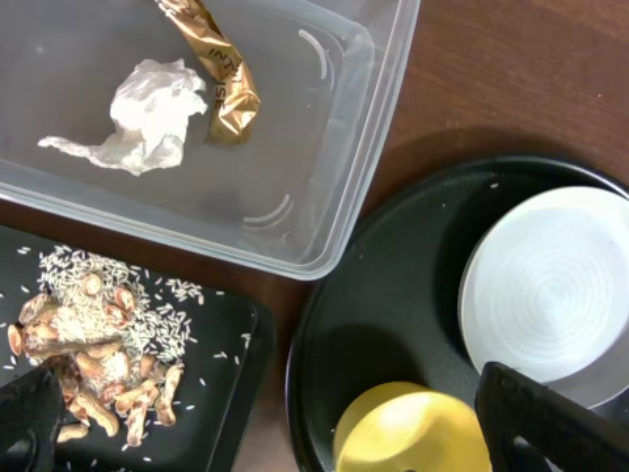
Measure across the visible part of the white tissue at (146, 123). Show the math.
Physical span ≈ 9.1 cm
Opposite edges: (94, 164), (202, 80)
Span in the image = sqrt((202 - 94)^2 + (164 - 80)^2) = 137 px
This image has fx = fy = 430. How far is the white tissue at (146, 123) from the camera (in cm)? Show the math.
Distance from the camera = focal length * physical span / span in the image = 430 * 9.1 / 137 = 28.6 cm
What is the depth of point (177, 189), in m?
0.318
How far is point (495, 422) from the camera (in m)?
0.089
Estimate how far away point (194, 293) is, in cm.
32.6
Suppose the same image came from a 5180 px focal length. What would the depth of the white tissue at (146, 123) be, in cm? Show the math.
Distance from the camera = focal length * physical span / span in the image = 5180 * 9.1 / 137 = 344.1 cm
